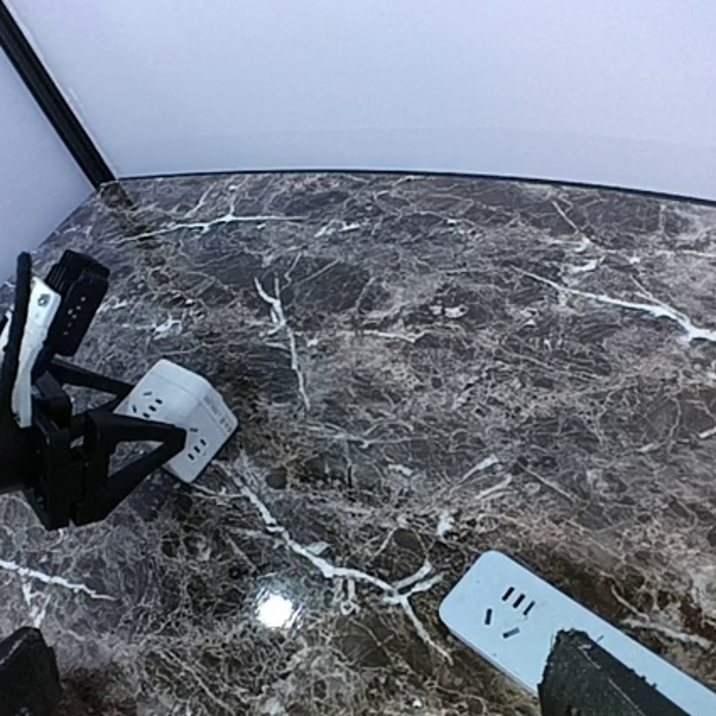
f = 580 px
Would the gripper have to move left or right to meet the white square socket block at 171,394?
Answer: Left
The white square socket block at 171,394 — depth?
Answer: Approx. 37.3 centimetres
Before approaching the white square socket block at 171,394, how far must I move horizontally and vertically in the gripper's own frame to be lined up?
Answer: 8.5 centimetres left; 8.3 centimetres down
